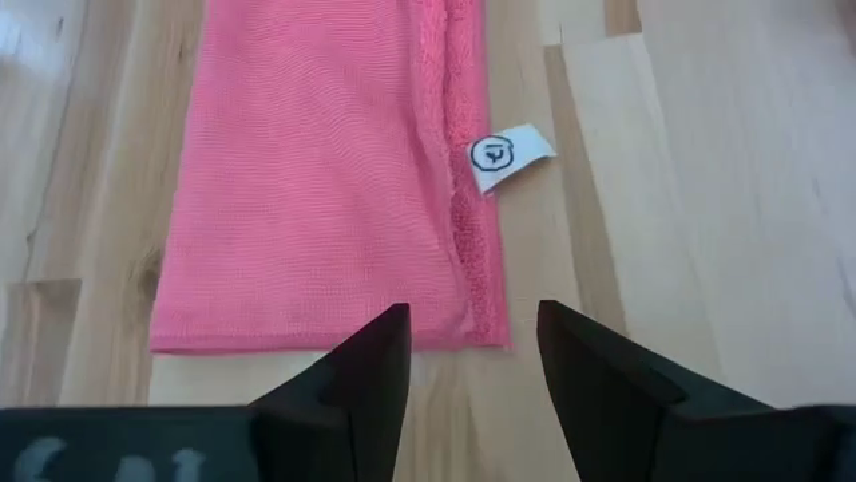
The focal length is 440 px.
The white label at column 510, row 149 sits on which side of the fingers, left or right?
Right.
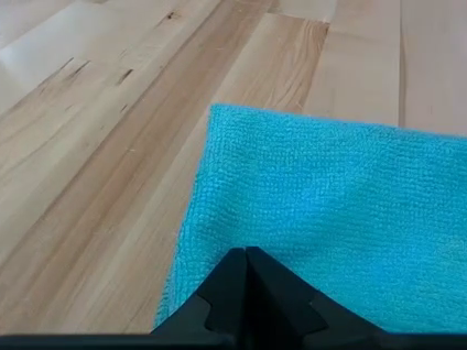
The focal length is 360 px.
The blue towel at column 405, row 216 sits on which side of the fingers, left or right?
Right.
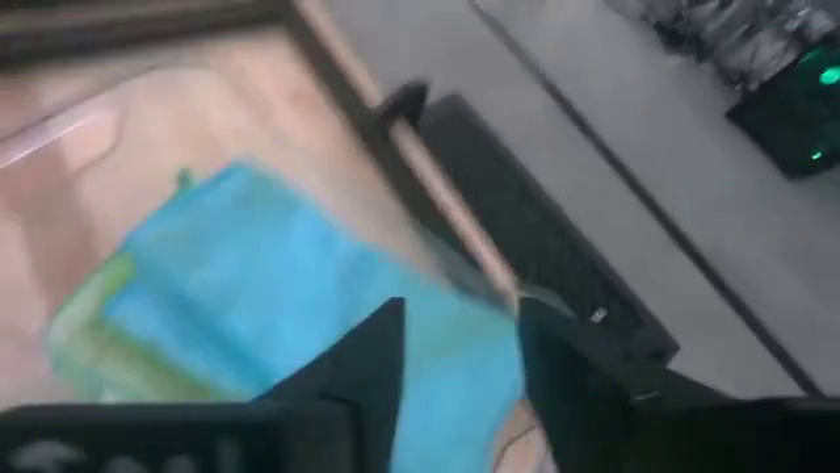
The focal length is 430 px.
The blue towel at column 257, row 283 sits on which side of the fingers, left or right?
Left.
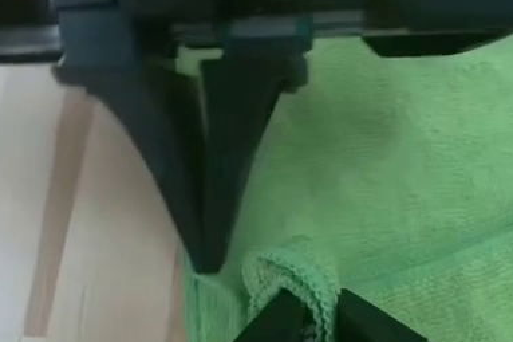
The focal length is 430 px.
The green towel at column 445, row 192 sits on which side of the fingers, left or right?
Right.
